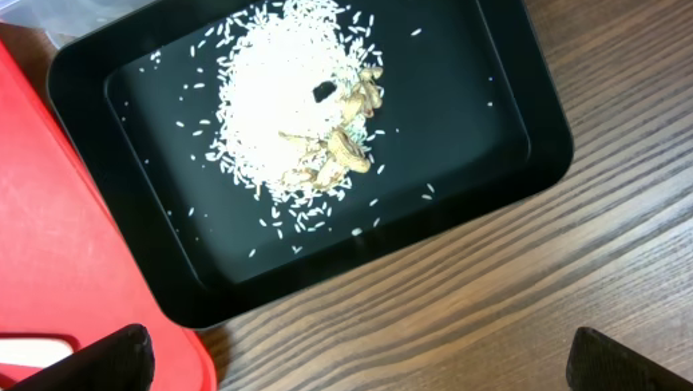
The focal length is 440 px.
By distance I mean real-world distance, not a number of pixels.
Measure the straight-line distance from the spot at pixel (190, 261) to the spot at pixel (614, 38).

319 mm

What's the distance to the spot at pixel (614, 38) from the camera position?

270 mm

what depth is the spot at pixel (87, 319) at

319 mm

So how far away from us is the spot at pixel (427, 257) in this picture?

301 mm

